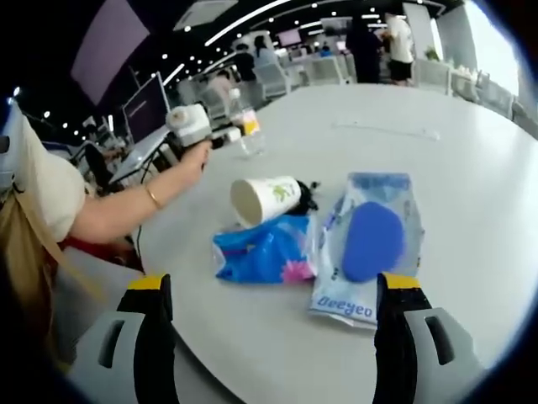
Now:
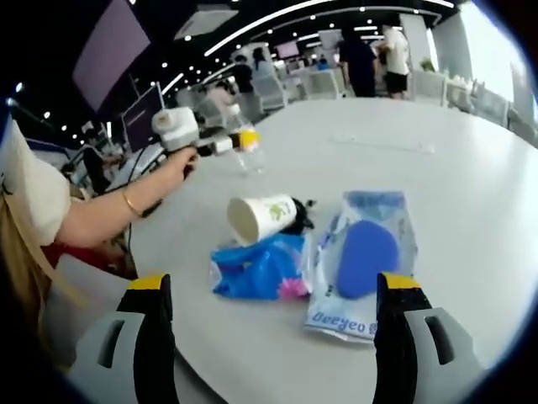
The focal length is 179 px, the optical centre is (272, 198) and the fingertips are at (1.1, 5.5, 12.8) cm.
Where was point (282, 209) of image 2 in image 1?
[286, 190]
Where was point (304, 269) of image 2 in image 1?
[309, 252]
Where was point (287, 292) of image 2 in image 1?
[292, 275]
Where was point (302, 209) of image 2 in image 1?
[306, 190]
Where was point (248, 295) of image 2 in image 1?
[251, 279]
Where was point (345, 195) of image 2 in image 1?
[350, 176]
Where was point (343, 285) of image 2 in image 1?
[349, 268]
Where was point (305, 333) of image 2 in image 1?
[310, 318]
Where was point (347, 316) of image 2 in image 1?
[353, 300]
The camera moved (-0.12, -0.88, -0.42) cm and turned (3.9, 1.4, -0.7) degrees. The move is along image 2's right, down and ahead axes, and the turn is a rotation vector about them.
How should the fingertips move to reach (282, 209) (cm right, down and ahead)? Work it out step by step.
Same point in image 1: (286, 190)
Lens distortion: small
Corrected for the turn = (286, 190) rotated by (-3.9, -1.4, 0.7) degrees = (282, 202)
Shift in y = 202 - 209 = -7 px, too small to triangulate
Depth by eye ~ 24.1 cm
Right of the camera = (x - centre x) * depth / focal length = (282 - 272) * 24.1 / 179 = 1.3 cm
Down from the camera = (y - centre y) * depth / focal length = (209 - 198) * 24.1 / 179 = 1.5 cm
From the fingertips = (right, down, depth) - fingertips = (1.3, 1.5, 24.1) - (1.1, 5.5, 12.8) = (0.2, -4.0, 11.3) cm
Would closing now pinch that exact spot? no
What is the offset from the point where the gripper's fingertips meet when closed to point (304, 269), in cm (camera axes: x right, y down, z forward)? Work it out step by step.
Same point in image 1: (309, 252)
Lens distortion: small
Corrected for the turn = (309, 252) rotated by (-3.9, -1.4, 0.7) degrees = (305, 266)
Shift in y = 266 - 269 = -3 px, too small to triangulate
Depth by eye ~ 18.1 cm
Right of the camera ~ 3.5 cm
Down from the camera ~ 7.7 cm
From the fingertips = (right, down, depth) - fingertips = (3.5, 7.7, 18.1) - (1.1, 5.5, 12.8) = (2.4, 2.2, 5.3) cm
Would closing now pinch that exact spot? no
